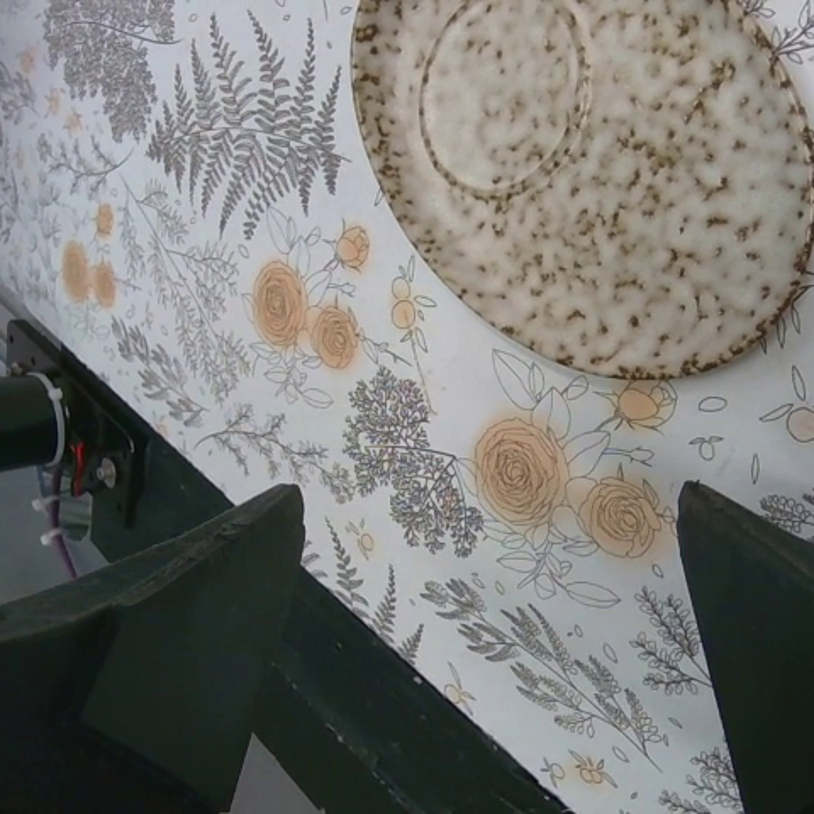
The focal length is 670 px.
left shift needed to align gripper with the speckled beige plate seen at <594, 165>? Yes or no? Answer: No
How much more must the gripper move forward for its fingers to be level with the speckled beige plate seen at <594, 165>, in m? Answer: Something like 0.105 metres.
